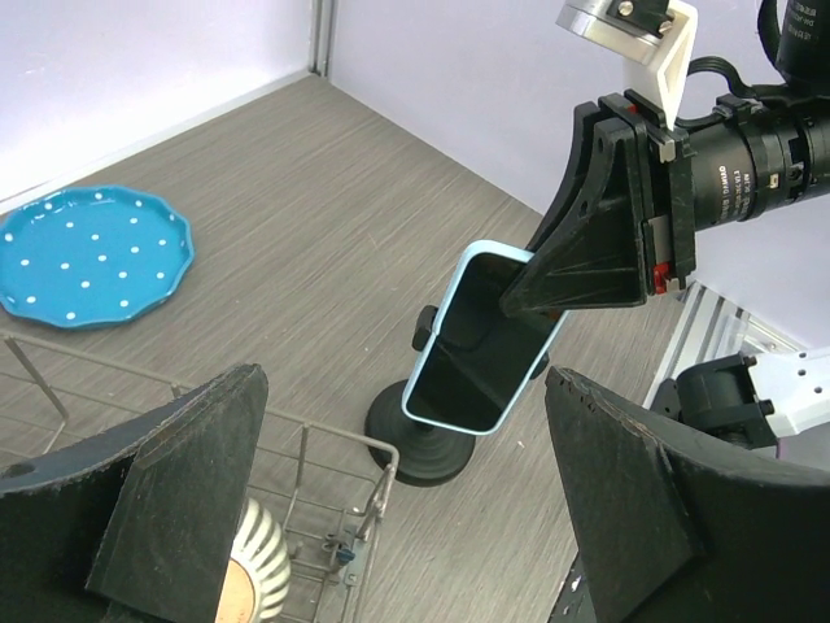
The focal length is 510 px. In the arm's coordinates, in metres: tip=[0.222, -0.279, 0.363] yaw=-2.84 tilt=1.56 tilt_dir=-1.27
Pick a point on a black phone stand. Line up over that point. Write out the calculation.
Black phone stand: at (436, 453)
Spot straight below the gripper: (323, 599)
Error right in the image ≈ 0.093 m
Error up in the image ≈ 0.123 m
Image right, in the arm's axes = (cos(yaw), sin(yaw)) = (cos(-2.84), sin(-2.84)) = (-0.955, -0.297)
Image up, in the arm's axes = (-sin(yaw), cos(yaw)) = (0.297, -0.955)
Move = error right * image right + error up * image up = 0.093 * (-0.955, -0.297) + 0.123 * (0.297, -0.955) = (-0.052, -0.145) m
New position = tip + move = (0.222, -0.279) + (-0.052, -0.145) = (0.170, -0.424) m
Length of the move = sqrt((-0.052)^2 + (-0.145)^2) = 0.154 m
Lined up before moving (within 0.02 m)? 0.154 >= 0.02, so no
